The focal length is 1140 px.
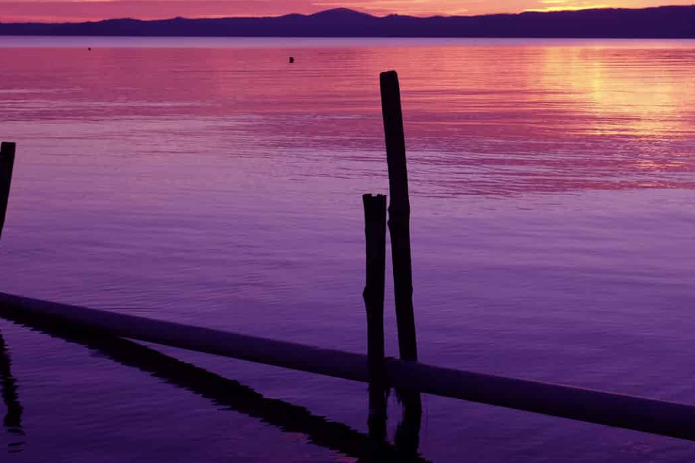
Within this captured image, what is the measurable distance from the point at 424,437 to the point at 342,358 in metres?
1.49

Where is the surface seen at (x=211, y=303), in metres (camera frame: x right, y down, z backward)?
(-2.06, 1.09, -18.03)

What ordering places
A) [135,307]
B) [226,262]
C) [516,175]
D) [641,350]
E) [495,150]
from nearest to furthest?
[641,350] → [135,307] → [226,262] → [516,175] → [495,150]

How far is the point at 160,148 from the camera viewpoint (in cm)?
3989

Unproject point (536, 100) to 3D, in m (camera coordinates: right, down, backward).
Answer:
(10.98, -7.61, -65.48)

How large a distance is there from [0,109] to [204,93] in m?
18.3

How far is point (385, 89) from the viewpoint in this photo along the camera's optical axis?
13965mm

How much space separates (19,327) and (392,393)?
670cm

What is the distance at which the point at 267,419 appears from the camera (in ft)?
41.7

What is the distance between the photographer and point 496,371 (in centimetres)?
1402

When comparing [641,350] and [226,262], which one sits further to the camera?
[226,262]

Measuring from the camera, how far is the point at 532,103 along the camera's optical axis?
204 ft

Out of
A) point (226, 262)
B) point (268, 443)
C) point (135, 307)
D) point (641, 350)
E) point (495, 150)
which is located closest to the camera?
point (268, 443)

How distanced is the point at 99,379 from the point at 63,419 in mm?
1587

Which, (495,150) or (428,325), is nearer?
(428,325)

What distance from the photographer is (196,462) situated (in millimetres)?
11469

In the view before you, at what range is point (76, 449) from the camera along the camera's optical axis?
11.9 m

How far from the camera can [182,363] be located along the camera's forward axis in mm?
15100

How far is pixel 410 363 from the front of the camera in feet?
40.7

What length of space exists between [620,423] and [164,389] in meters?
6.06

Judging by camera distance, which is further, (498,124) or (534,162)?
(498,124)

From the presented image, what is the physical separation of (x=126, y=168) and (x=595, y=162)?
46.1 ft

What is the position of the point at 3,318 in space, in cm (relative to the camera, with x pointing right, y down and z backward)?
(-516, 128, -1808)
